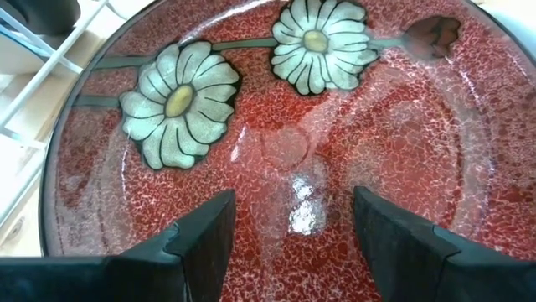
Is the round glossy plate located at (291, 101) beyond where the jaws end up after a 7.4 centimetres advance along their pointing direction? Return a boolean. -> False
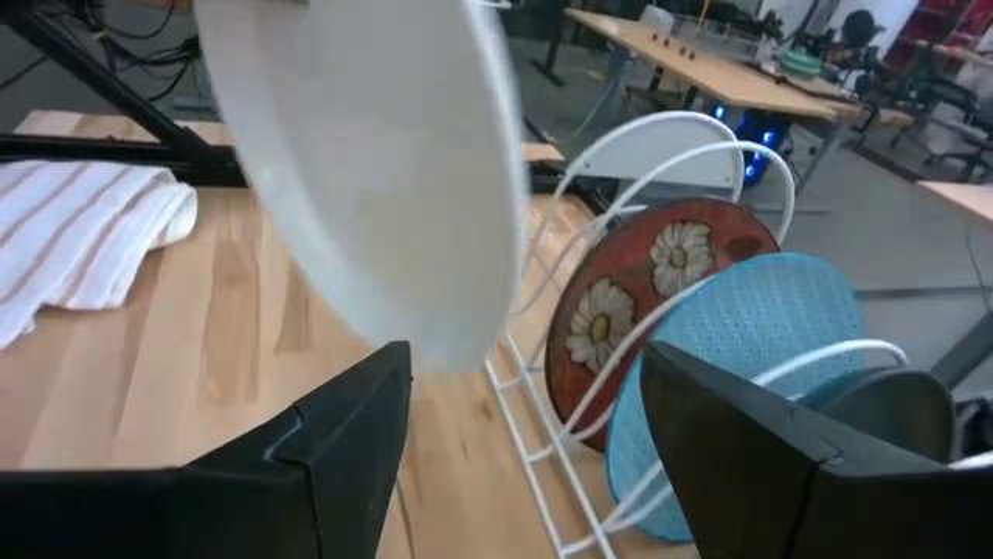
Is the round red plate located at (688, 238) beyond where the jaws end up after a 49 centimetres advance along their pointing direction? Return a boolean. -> False
